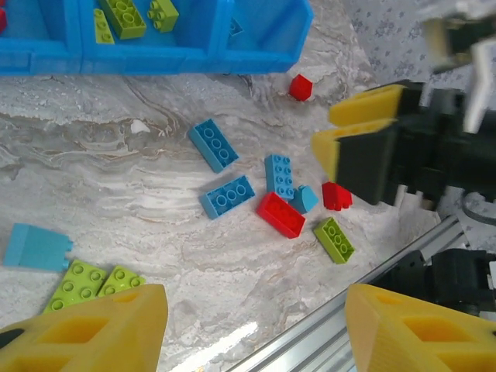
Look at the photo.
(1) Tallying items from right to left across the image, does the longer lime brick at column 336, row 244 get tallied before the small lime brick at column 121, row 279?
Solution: Yes.
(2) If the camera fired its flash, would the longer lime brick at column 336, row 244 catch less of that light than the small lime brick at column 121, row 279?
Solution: Yes.
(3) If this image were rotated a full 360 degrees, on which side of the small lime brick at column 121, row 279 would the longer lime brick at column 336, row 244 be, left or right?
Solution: Right.
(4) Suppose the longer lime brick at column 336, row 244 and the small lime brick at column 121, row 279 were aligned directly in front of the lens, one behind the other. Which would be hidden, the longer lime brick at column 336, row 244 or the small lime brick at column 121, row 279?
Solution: The longer lime brick.
